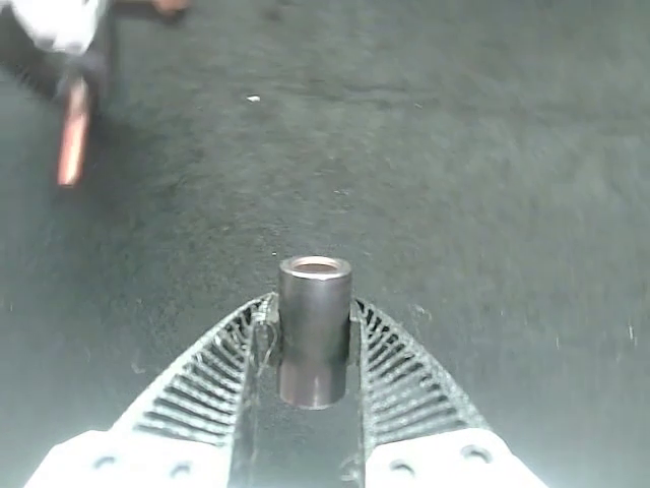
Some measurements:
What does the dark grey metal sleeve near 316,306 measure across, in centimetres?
1.7 cm.
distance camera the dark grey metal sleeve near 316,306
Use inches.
4.5 in.
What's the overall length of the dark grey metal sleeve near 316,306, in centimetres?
3.9 cm.
